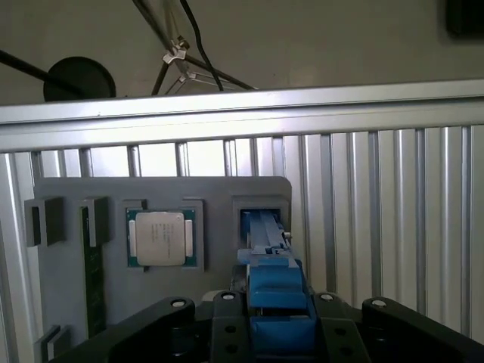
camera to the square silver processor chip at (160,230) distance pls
Looks like 23.0 centimeters.
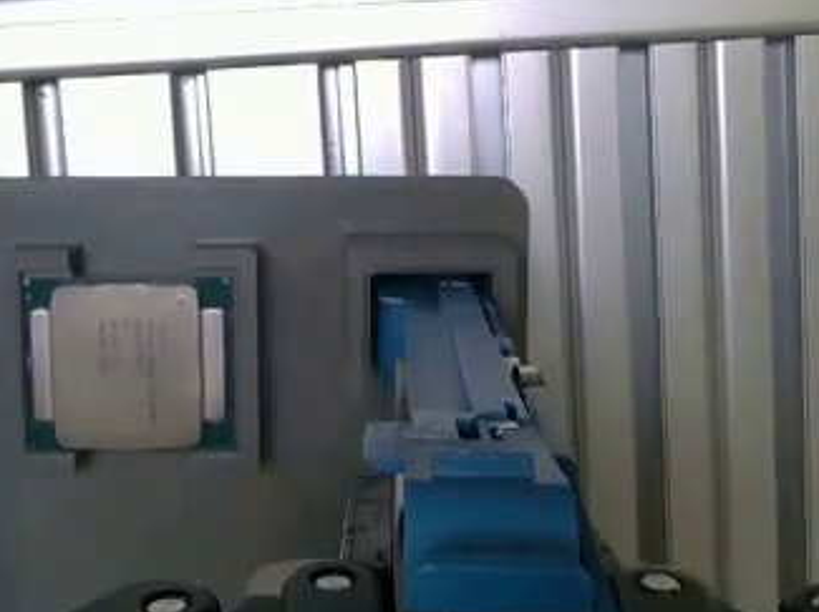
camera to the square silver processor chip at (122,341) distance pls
Looks like 25.1 centimeters.
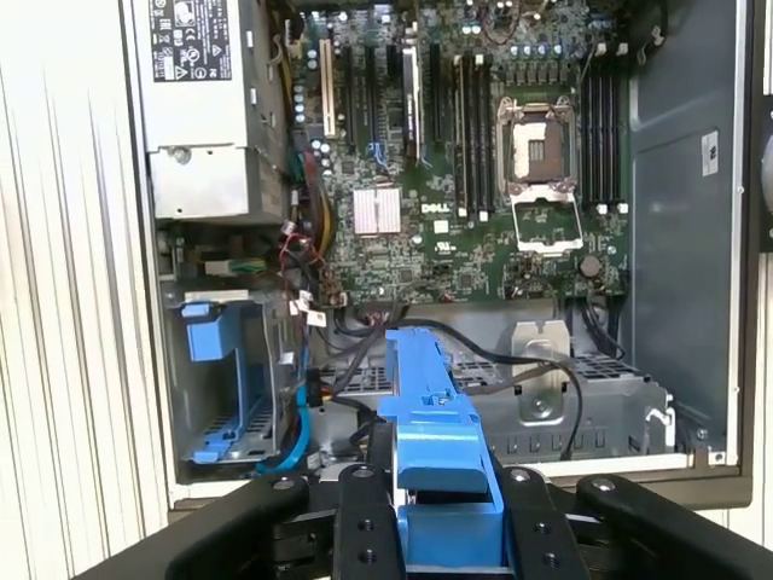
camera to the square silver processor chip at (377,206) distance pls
Looks like 46.4 centimeters.
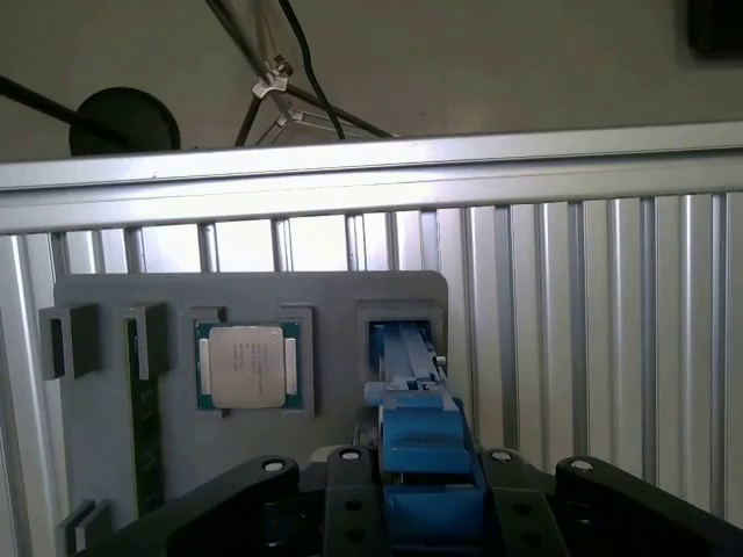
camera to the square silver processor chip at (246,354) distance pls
Looks like 23.0 centimeters.
